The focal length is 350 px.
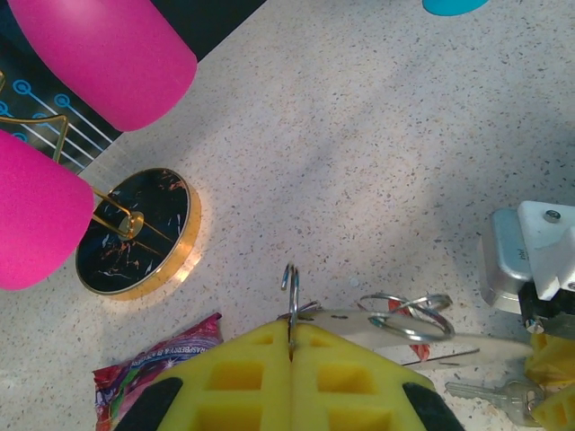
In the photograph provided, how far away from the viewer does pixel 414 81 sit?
0.358m

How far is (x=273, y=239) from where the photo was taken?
1.084ft

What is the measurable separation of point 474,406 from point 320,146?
0.835 ft

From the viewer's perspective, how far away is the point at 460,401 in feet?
0.718

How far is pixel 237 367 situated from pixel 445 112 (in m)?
0.325

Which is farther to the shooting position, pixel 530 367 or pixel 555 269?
pixel 530 367

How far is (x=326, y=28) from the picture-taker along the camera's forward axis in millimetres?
458

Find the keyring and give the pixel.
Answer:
(294, 285)

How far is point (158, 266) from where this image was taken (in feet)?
1.118

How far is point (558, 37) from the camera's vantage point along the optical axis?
0.319m

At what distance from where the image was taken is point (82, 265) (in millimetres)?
383

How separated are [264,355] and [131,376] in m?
0.264

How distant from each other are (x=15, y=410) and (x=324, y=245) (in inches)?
13.86

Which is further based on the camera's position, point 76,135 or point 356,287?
point 76,135

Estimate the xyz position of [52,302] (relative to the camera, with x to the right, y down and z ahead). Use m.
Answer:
(-0.275, 0.102, 0.405)

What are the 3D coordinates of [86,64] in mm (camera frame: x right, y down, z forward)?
(-119, -90, 205)

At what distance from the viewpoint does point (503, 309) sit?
14.0cm

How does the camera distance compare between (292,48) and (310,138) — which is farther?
(292,48)
